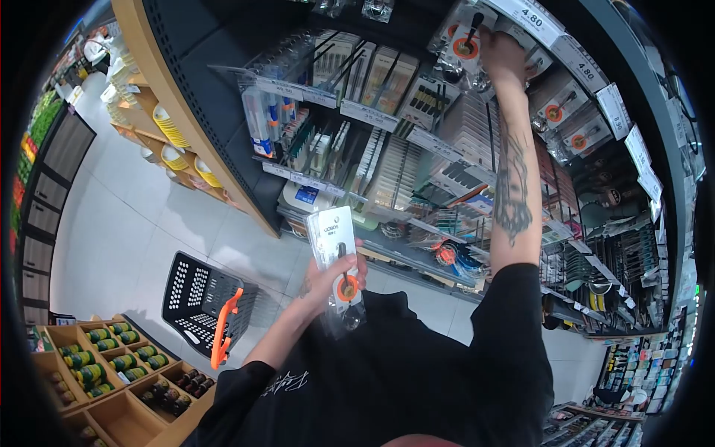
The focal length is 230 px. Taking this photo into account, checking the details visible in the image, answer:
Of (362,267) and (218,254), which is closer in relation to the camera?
(362,267)

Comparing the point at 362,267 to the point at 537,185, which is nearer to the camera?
the point at 537,185

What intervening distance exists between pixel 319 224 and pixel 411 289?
138.4 centimetres

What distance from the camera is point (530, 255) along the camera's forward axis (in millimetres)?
254

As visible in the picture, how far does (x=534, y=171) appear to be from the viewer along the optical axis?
0.787 feet

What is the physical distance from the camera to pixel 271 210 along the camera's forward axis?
109.3 cm

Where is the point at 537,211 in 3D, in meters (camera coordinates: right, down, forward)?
(0.238, -0.029, 0.246)

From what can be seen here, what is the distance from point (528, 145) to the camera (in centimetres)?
23.1

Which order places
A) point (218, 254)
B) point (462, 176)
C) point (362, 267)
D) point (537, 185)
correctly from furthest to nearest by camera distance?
1. point (218, 254)
2. point (462, 176)
3. point (362, 267)
4. point (537, 185)

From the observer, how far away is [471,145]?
445 millimetres

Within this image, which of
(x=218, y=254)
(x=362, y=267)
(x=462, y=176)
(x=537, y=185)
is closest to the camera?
(x=537, y=185)

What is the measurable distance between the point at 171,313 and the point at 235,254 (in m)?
0.661

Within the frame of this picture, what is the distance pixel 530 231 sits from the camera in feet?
0.818

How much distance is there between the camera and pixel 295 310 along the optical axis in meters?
0.337

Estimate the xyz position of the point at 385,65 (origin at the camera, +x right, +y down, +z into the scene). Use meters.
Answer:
(0.061, -0.449, 0.496)

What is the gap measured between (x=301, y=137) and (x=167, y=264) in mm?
1529

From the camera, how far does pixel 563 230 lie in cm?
39.8

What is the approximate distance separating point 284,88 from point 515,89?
1.232 ft

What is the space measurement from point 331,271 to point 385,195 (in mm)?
509

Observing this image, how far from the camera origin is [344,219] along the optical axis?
0.352 m

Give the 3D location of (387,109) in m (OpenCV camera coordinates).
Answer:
(0.081, -0.403, 0.673)

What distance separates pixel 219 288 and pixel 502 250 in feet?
5.093

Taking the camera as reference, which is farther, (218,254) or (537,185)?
(218,254)
